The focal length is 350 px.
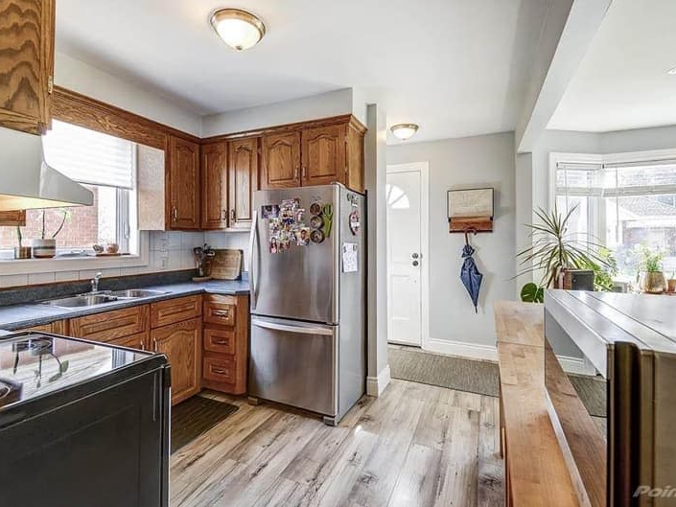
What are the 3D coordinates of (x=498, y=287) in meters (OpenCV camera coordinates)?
(1.73, 0.37, 3.82)

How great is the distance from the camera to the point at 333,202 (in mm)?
2435

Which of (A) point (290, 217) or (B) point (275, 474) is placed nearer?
(B) point (275, 474)

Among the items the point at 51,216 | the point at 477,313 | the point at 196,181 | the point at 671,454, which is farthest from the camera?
the point at 477,313

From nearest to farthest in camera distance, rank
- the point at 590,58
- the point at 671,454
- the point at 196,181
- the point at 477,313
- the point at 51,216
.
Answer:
1. the point at 671,454
2. the point at 590,58
3. the point at 51,216
4. the point at 196,181
5. the point at 477,313

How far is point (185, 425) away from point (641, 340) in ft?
8.59

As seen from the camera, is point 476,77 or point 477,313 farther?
point 477,313

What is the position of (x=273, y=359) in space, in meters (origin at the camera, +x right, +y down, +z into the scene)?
(-0.49, 0.81, 2.64)

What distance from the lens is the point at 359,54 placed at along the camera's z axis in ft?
7.35

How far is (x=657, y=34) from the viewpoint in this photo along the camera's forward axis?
101cm

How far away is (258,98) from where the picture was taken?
290 centimetres

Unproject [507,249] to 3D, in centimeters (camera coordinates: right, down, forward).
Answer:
(181, -4, 376)

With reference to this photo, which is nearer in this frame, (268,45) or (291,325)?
(268,45)

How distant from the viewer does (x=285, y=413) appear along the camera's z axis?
2.62 m

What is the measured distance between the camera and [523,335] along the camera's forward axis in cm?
193

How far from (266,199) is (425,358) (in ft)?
8.13

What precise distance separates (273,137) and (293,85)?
0.46 meters

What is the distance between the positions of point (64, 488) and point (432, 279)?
12.3 feet

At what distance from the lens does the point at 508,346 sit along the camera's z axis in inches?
68.8

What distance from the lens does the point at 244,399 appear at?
282 cm

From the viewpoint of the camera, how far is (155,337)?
7.97ft

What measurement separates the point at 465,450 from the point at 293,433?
1096 mm

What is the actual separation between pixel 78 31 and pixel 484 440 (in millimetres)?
3497
